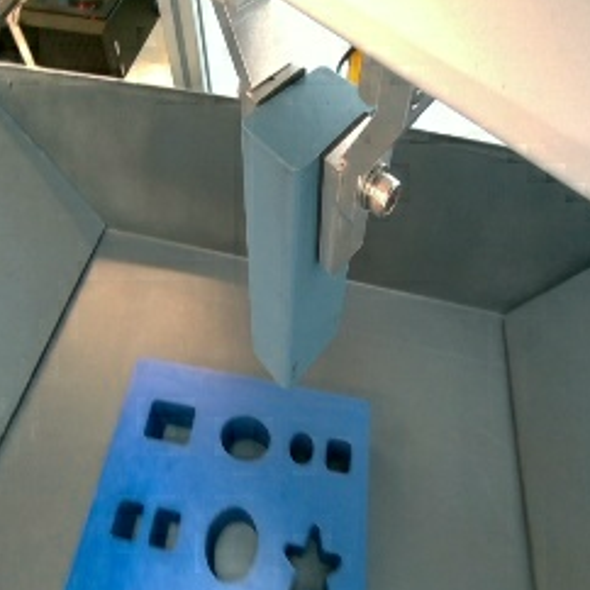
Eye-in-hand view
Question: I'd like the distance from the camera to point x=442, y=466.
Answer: Its depth is about 0.381m.

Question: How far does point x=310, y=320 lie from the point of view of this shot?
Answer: Roughly 0.163m.

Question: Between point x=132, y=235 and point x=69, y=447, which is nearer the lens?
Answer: That's point x=69, y=447.

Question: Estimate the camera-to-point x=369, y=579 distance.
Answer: Roughly 0.337m.

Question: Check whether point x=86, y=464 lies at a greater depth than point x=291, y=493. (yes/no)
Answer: yes

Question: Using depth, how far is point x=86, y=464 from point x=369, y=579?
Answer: Close to 0.285m.

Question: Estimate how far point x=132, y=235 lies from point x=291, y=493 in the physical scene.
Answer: Close to 0.340m.

